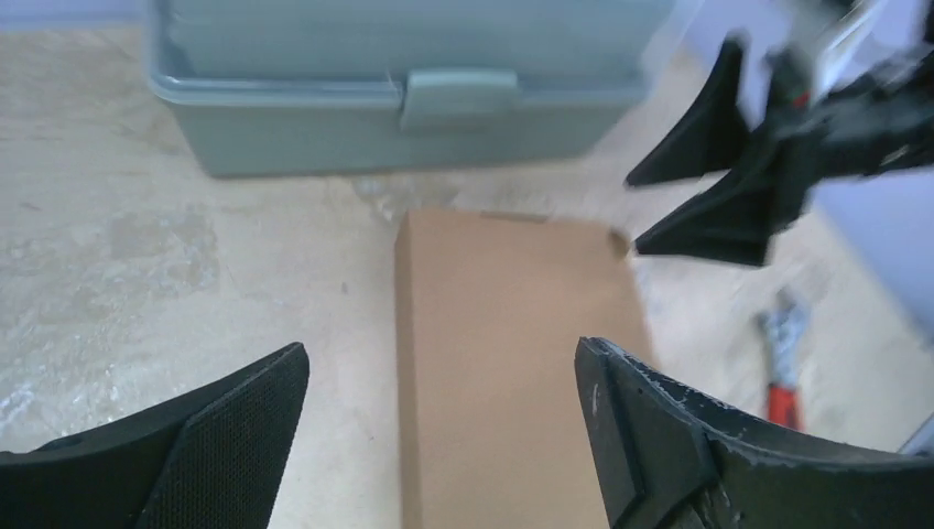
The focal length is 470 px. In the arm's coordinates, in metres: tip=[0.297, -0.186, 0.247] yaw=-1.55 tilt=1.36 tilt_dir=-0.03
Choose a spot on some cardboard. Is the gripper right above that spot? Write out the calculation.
Cardboard: at (513, 283)
Spot straight below the gripper: (373, 454)
Offset right in the image: about 0.090 m
Offset up in the image: about 0.120 m
Image right, in the arm's axes = (cos(yaw), sin(yaw)) = (cos(-1.55), sin(-1.55)) = (0.021, -1.000)
Image up, in the arm's axes = (-sin(yaw), cos(yaw)) = (1.000, 0.021)
Move = offset right * image right + offset up * image up = 0.090 * (0.021, -1.000) + 0.120 * (1.000, 0.021) = (0.122, -0.087) m
New position = tip + move = (0.297, -0.186) + (0.122, -0.087) = (0.419, -0.273) m
Distance to move = sqrt(0.122^2 + (-0.087)^2) = 0.150 m
Lined up (within 0.02 m)? 0.150 >= 0.02, so no
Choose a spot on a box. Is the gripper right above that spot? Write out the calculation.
Box: at (316, 85)
Spot straight below the gripper: (373, 454)
Offset right in the image: about -0.077 m
Offset up in the image: about 0.229 m
Image right, in the arm's axes = (cos(yaw), sin(yaw)) = (cos(-1.55), sin(-1.55)) = (0.021, -1.000)
Image up, in the arm's axes = (-sin(yaw), cos(yaw)) = (1.000, 0.021)
Move = offset right * image right + offset up * image up = -0.077 * (0.021, -1.000) + 0.229 * (1.000, 0.021) = (0.227, 0.082) m
New position = tip + move = (0.297, -0.186) + (0.227, 0.082) = (0.524, -0.104) m
Distance to move = sqrt(0.227^2 + 0.082^2) = 0.241 m
Lined up (within 0.02 m)? 0.241 >= 0.02, so no
